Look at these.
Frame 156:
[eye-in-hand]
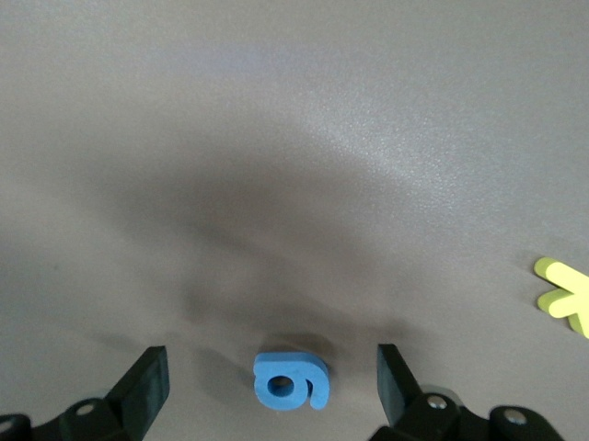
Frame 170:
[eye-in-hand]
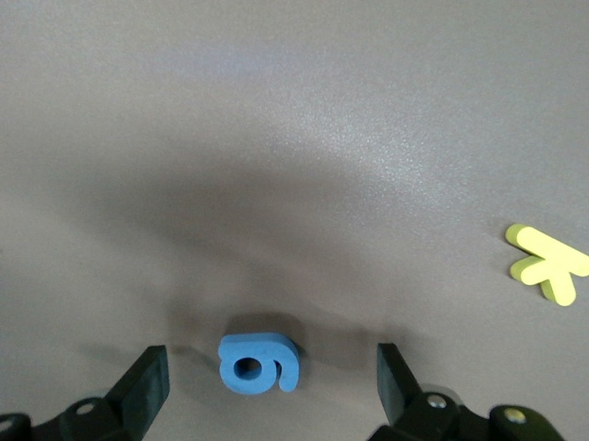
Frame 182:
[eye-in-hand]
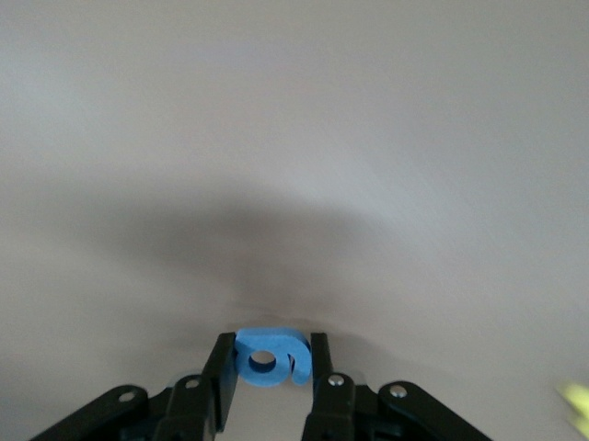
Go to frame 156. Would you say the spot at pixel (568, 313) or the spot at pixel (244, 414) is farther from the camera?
The spot at pixel (244, 414).
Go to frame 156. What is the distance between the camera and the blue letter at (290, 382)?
6.3 inches.
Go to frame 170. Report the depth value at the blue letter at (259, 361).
6.0 inches.
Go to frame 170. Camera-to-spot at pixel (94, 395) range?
6.2 inches.
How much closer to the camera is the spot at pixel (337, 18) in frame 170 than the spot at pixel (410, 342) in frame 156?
0.9 inches.
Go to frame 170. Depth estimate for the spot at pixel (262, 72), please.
5.5 inches.
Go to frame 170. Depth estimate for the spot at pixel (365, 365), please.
6.1 inches.
